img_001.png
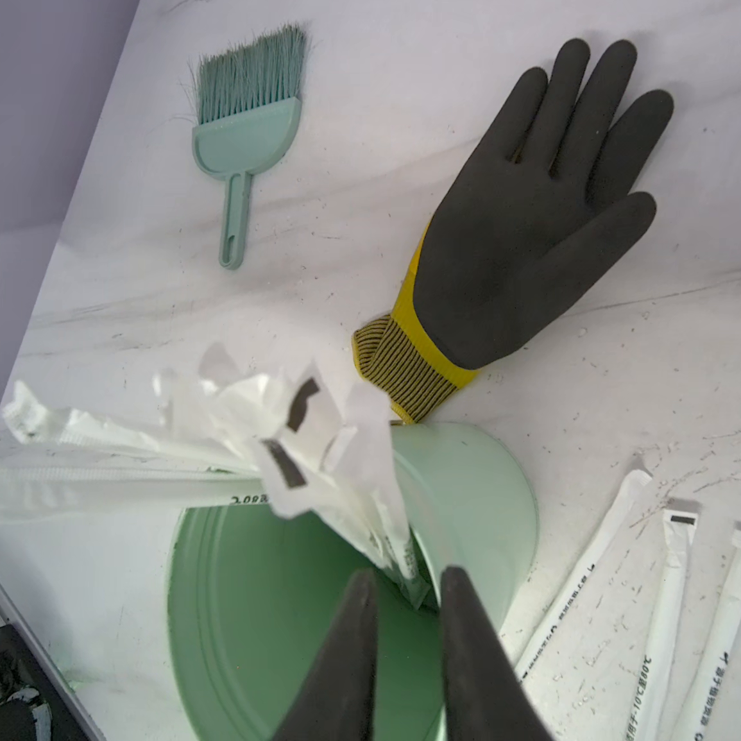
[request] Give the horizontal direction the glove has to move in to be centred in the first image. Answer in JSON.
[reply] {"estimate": "left"}
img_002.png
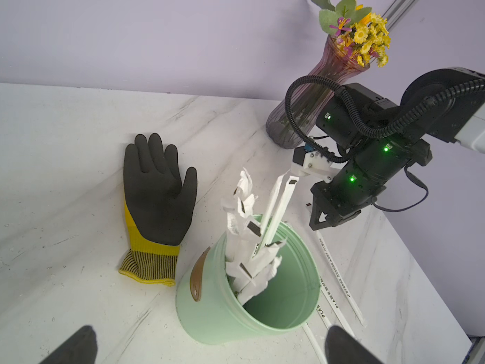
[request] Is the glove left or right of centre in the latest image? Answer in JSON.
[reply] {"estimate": "left"}
